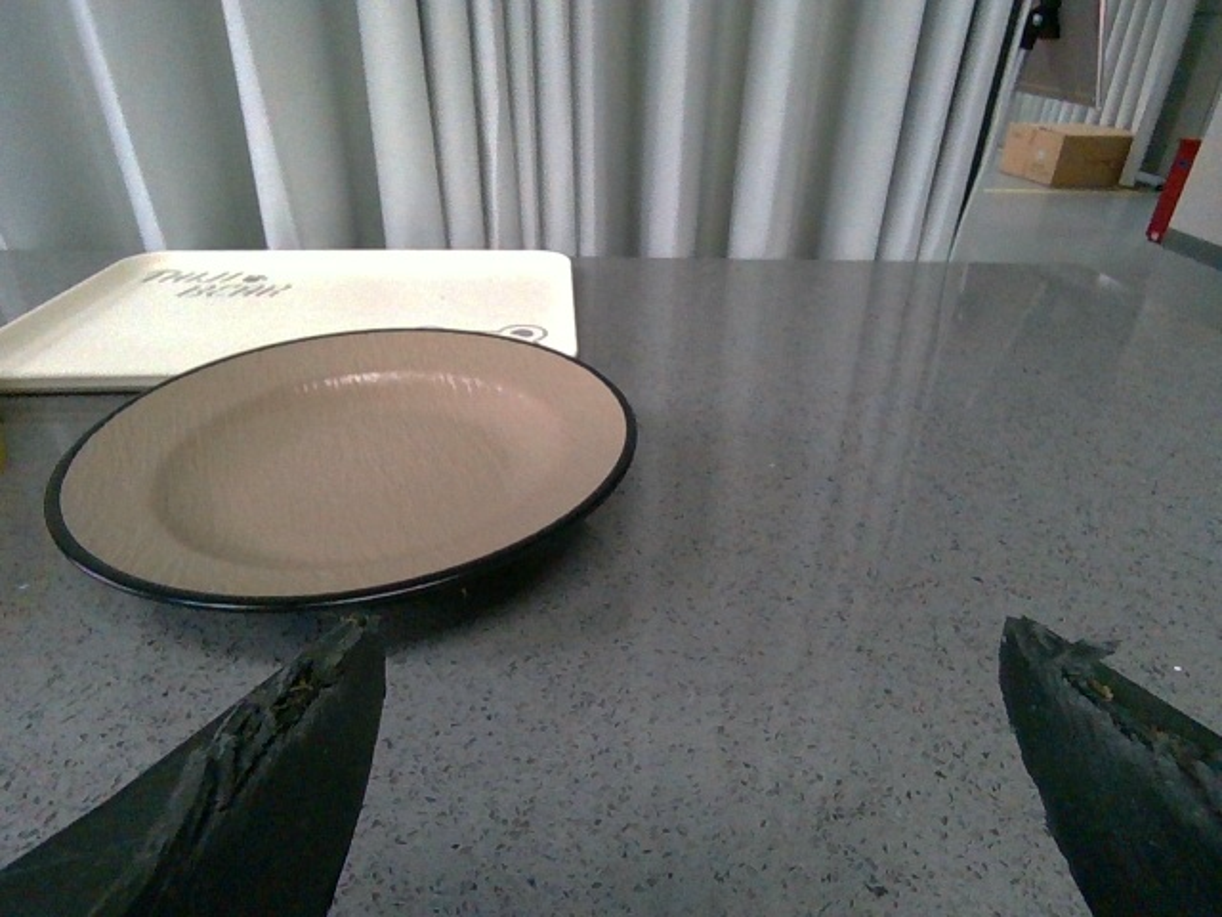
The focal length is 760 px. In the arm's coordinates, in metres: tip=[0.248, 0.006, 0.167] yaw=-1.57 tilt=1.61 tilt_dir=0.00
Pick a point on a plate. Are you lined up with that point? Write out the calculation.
Plate: pixel (337, 469)
Going straight down, the gripper lands: below the picture
Error right in the picture ≈ -0.131 m
Error up in the picture ≈ 0.219 m
Picture right, in the arm's axes = (cos(yaw), sin(yaw)) = (cos(-1.57), sin(-1.57)) = (0.001, -1.000)
Picture up, in the arm's axes = (-sin(yaw), cos(yaw)) = (1.000, 0.001)
Move = error right × picture right + error up × picture up = -0.131 × (0.001, -1.000) + 0.219 × (1.000, 0.001) = (0.219, 0.131) m
Goal = tip + move = (0.248, 0.006) + (0.219, 0.131) = (0.467, 0.137) m
Length of the move = √(0.219² + 0.131²) = 0.255 m
Lined up (within 0.02 m)? 0.255 ≥ 0.02, so no
